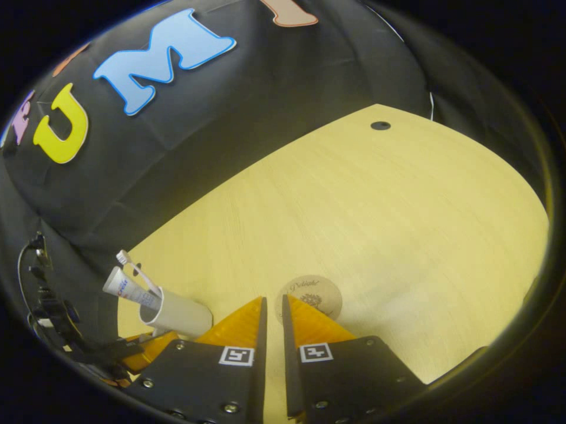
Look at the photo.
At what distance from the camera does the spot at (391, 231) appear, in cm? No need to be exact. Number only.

25

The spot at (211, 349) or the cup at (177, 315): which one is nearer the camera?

spot at (211, 349)

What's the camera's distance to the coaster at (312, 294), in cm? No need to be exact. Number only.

23

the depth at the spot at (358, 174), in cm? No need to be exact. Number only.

36

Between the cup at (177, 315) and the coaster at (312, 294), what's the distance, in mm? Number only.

202

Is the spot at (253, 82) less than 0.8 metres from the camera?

yes

